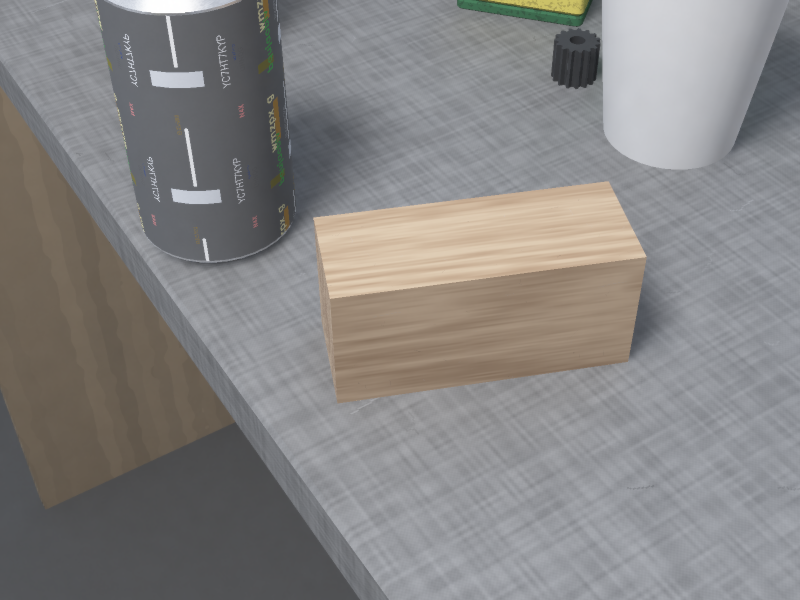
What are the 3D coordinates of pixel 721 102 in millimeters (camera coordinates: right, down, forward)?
(137, -84, 503)

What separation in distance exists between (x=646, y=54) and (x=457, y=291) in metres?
0.15

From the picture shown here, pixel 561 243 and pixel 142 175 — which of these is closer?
pixel 561 243

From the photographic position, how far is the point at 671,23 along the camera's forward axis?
473 millimetres

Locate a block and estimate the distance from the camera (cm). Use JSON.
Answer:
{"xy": [477, 290], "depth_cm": 40.5}

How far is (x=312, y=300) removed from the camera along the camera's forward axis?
1.545ft

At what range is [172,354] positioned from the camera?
1478 mm

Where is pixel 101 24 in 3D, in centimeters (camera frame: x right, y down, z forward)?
(-10.8, -9.9, 42.6)

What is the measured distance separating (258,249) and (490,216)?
109 millimetres

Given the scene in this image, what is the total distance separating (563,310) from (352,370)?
0.08 metres

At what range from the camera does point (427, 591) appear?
374 millimetres

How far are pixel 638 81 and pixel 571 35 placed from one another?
0.269 feet

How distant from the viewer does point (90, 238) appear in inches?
51.25

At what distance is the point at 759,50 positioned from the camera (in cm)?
49.0

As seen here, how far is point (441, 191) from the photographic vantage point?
52.1cm

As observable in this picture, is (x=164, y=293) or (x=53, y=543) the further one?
(x=53, y=543)

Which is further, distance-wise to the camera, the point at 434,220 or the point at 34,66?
the point at 34,66

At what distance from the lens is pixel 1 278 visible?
126.8cm
